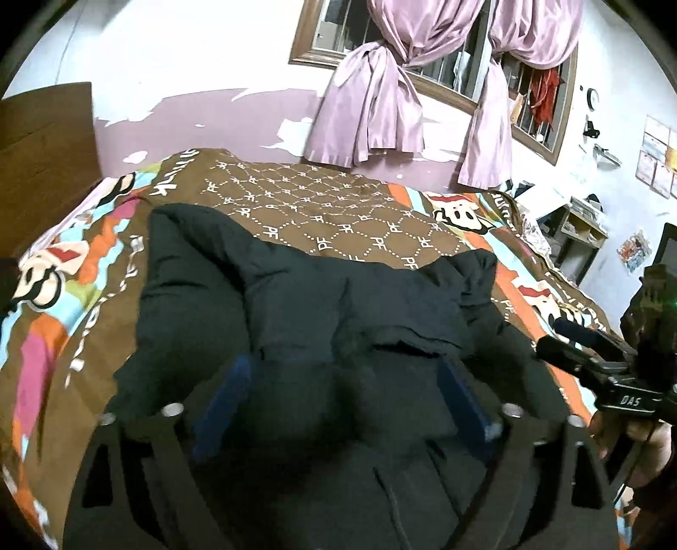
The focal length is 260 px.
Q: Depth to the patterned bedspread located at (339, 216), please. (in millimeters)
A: Its depth is about 561 millimeters.
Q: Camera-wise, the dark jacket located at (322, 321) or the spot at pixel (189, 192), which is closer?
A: The dark jacket located at (322, 321) is closer to the camera.
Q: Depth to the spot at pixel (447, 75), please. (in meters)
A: Approximately 0.885 meters.
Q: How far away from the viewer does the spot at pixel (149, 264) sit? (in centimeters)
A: I'd estimate 23.4 centimeters.
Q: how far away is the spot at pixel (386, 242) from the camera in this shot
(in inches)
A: Around 19.7 inches.
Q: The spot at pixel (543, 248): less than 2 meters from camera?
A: yes
